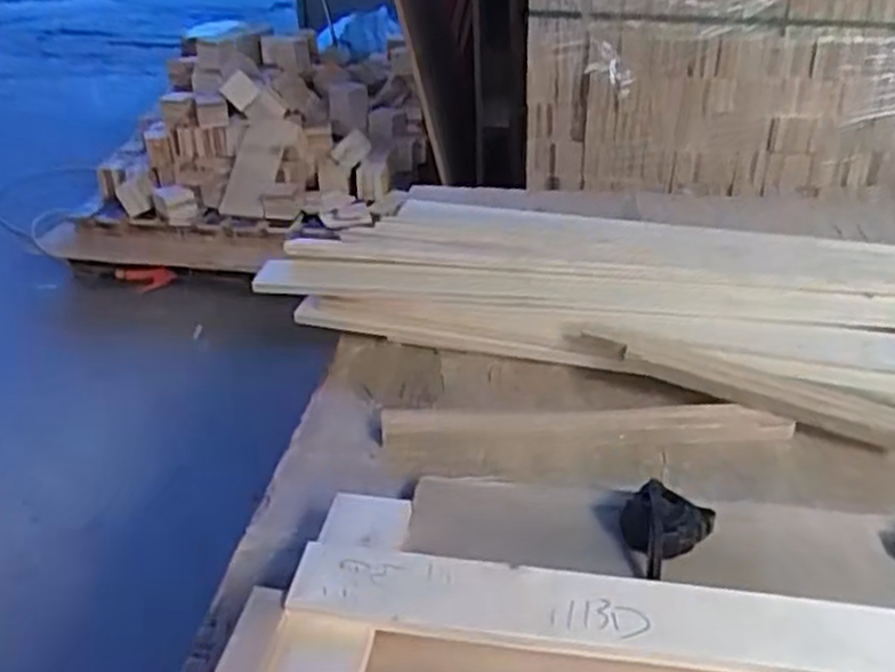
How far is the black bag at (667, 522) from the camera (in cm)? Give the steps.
Endpoints: (645, 576), (715, 514)
Real span ~ 8.4 cm
Apparent span = sqrt((715 - 645)**2 + (576 - 514)**2) = 94 px
Focal length ~ 870 px
Distance = focal length * real span / apparent span = 870 * 8.4 / 94 = 77.7 cm
